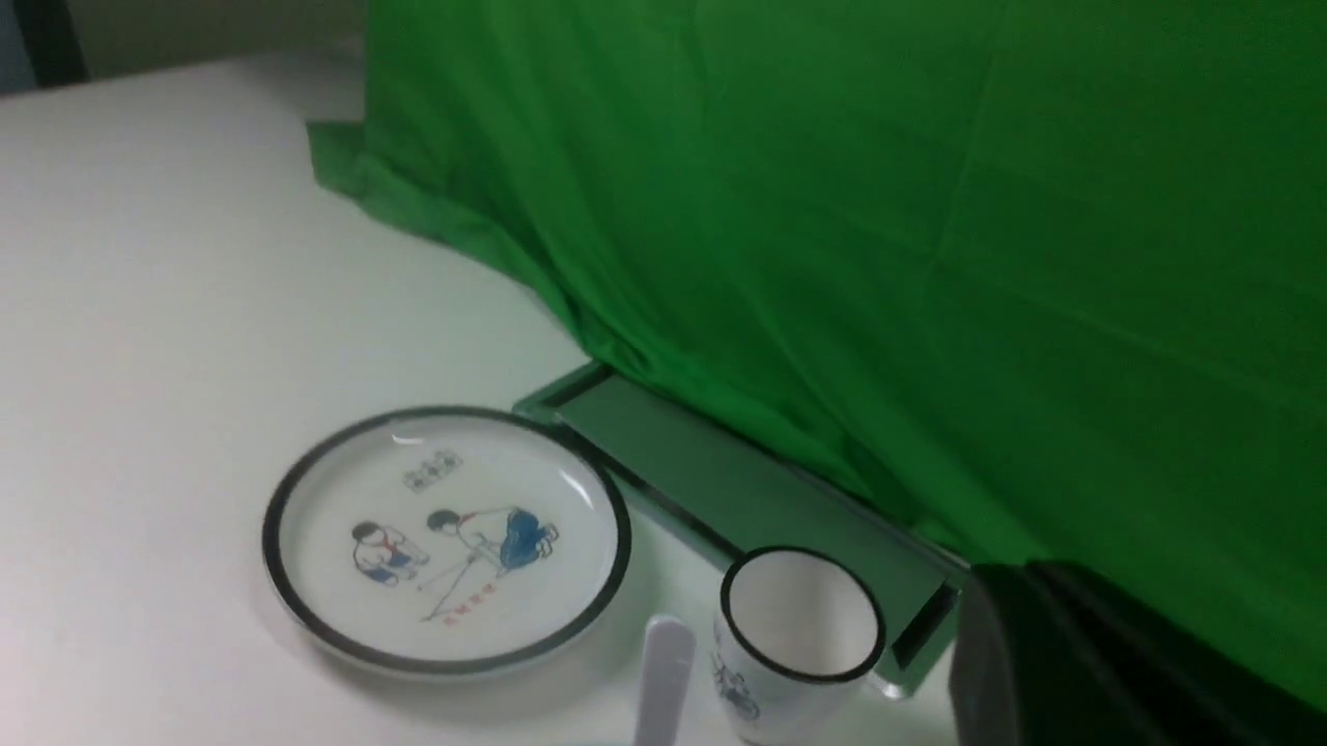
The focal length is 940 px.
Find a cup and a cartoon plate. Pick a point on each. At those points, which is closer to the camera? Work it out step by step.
Cup: at (799, 623), depth ≈ 44.9 cm
Cartoon plate: at (449, 526), depth ≈ 51.9 cm
Depths: 44.9 < 51.9
Closer to the camera: cup
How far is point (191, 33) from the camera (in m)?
1.252
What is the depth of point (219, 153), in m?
0.789
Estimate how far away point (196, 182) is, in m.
0.749
